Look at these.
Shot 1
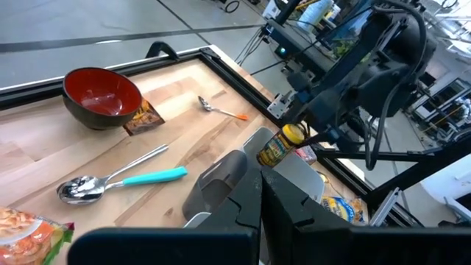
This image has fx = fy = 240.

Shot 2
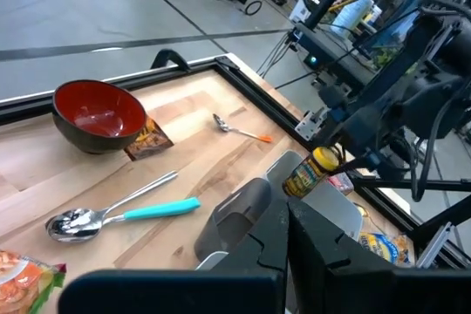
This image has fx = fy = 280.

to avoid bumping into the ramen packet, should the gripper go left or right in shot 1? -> right
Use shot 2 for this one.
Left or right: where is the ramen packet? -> left
